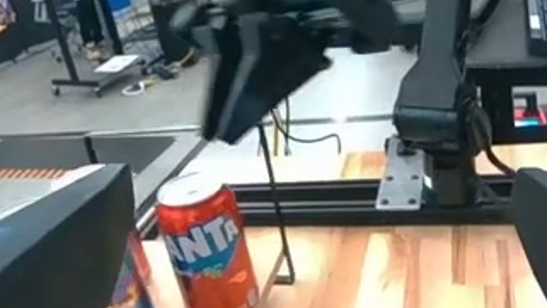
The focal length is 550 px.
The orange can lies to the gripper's left.
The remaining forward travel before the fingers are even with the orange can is 27.3 centimeters.
